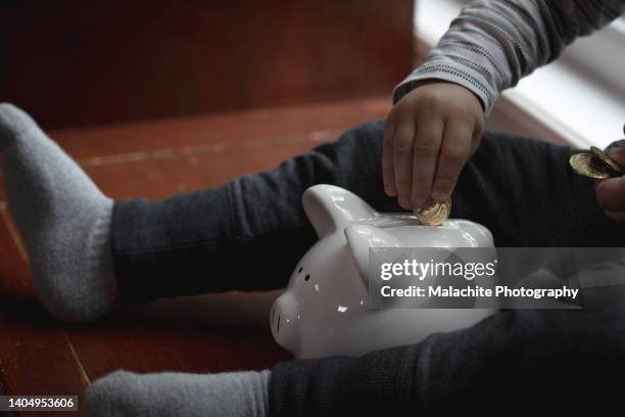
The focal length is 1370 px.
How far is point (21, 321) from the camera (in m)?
0.998
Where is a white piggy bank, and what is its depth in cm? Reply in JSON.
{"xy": [344, 281], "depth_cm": 85.1}
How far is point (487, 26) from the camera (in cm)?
97.5
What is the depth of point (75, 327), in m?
0.994
